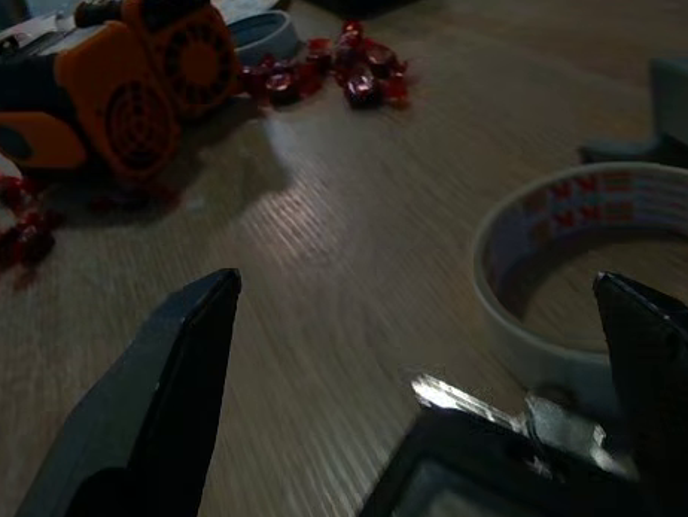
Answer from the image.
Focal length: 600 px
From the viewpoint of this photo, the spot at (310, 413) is 18.6cm away.
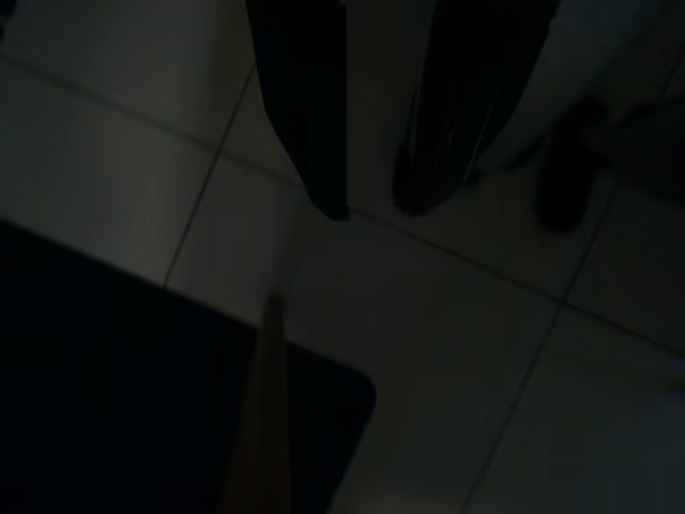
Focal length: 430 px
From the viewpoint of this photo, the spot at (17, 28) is 60.8cm away.
